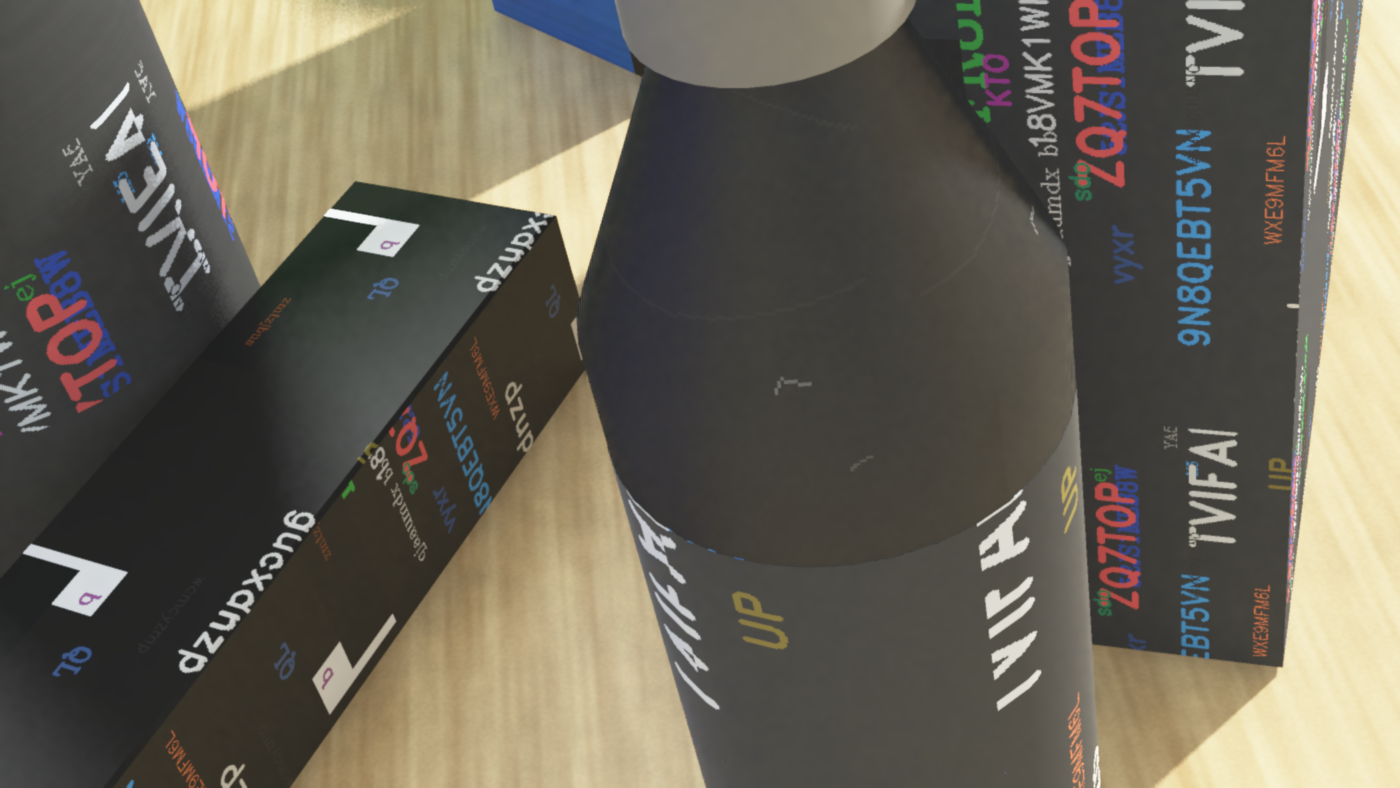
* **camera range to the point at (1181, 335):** 10.6 inches.
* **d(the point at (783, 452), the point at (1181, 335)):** 3.6 inches.
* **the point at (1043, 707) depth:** 9.5 inches.
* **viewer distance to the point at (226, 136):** 18.9 inches.
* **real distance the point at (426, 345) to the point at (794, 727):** 5.4 inches.
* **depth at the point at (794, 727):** 9.2 inches.
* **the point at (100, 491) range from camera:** 13.2 inches.
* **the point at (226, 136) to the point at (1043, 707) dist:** 12.0 inches.
